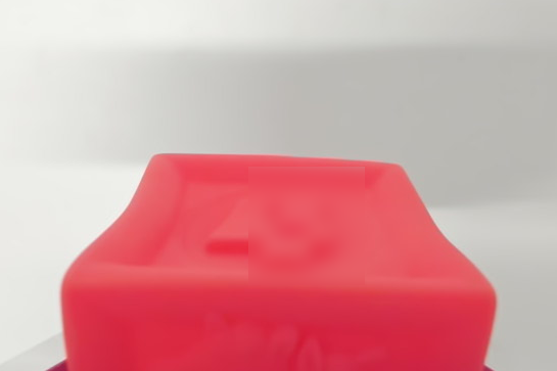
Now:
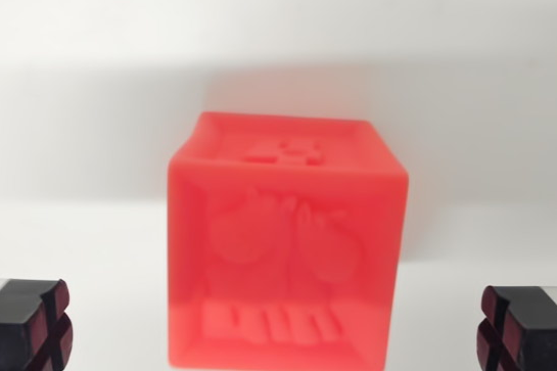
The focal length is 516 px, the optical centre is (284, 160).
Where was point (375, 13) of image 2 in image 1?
[333, 14]
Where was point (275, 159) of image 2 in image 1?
moved
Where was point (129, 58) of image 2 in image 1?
[127, 46]
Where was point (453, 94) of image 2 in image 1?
[397, 84]
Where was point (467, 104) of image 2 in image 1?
[409, 93]
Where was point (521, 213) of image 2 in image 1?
[455, 186]
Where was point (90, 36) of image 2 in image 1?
[95, 26]
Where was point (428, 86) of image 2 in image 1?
[377, 76]
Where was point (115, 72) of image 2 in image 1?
[115, 57]
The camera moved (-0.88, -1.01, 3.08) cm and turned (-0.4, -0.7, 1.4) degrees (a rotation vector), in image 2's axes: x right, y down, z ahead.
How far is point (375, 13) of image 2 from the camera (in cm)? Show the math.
Same point in image 1: (333, 14)
Lens distortion: small
Corrected for the turn = (333, 14) rotated by (0.4, 0.7, -1.4) degrees = (336, 9)
Shift in x = 336 - 375 = -39 px
Pixels from centre = 336 - 284 = 52 px
Depth = (focal length × move right - pixels from centre × move ahead) / shift = (516 × (-0.88) - 52 × 3.08) / (-39) = (-454.08 - 160.16) / (-39) = -614.24 / (-39) = 15.7 cm
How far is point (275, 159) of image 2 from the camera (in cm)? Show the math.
Same point in image 1: it moved, so can't triangulate
Estimated depth ≈ 12.5 cm
